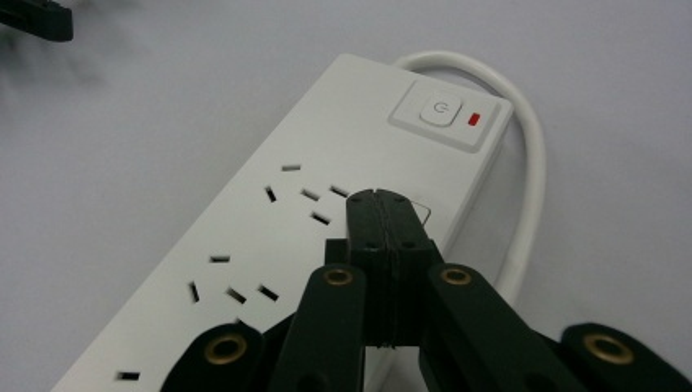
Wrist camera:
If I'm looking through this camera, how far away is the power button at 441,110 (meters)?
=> Approximately 0.144 meters.
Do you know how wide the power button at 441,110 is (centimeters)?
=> Approximately 1.2 centimeters.
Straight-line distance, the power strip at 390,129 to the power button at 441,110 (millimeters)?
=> That's roughly 22 millimeters.
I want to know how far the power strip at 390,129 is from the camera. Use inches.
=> About 5.7 inches from the camera.
